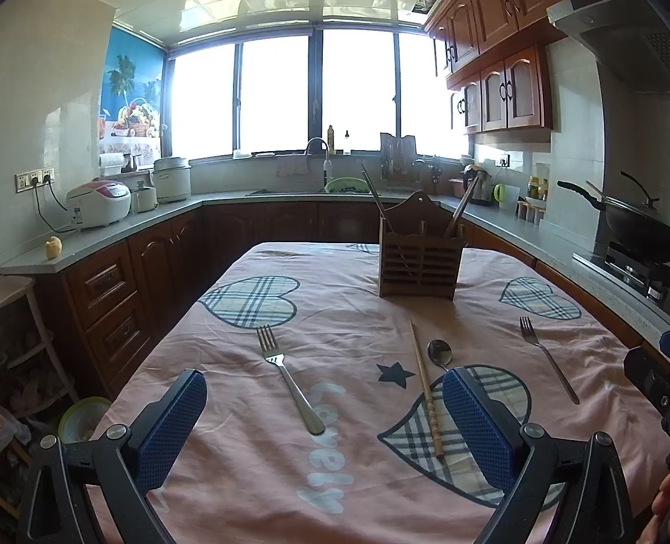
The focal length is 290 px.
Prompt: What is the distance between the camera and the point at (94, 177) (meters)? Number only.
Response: 1.173

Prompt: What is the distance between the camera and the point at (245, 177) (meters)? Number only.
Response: 2.102

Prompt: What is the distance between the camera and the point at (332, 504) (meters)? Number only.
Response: 0.165

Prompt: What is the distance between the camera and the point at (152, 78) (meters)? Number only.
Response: 1.662

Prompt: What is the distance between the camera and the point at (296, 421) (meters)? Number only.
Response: 0.250

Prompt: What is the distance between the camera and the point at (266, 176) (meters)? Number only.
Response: 2.083

